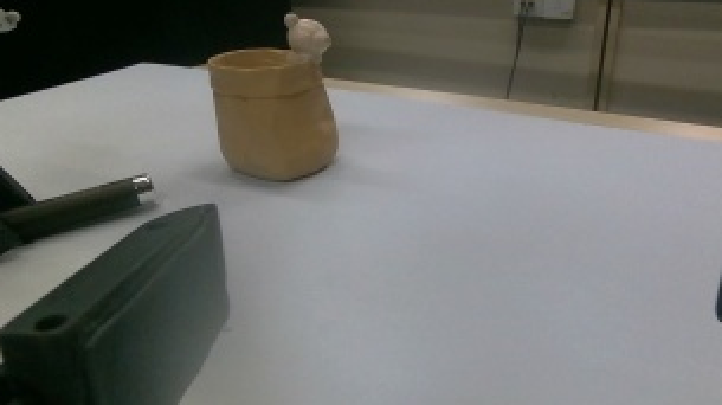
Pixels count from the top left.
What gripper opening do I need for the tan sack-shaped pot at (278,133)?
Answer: approx. 7.5 centimetres
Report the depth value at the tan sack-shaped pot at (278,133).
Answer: approx. 33.9 centimetres
